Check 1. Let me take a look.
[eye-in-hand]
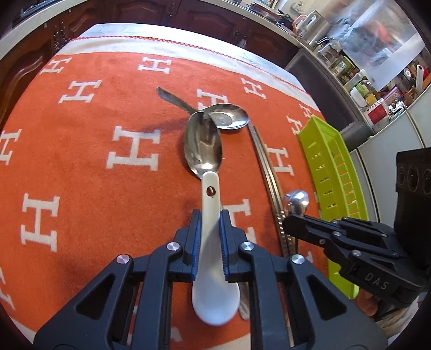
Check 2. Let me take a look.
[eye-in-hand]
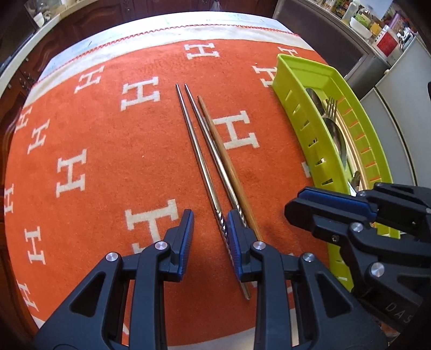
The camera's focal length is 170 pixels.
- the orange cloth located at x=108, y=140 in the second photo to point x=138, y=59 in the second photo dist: 14cm
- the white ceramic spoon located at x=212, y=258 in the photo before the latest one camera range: 11cm
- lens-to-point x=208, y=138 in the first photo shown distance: 15cm
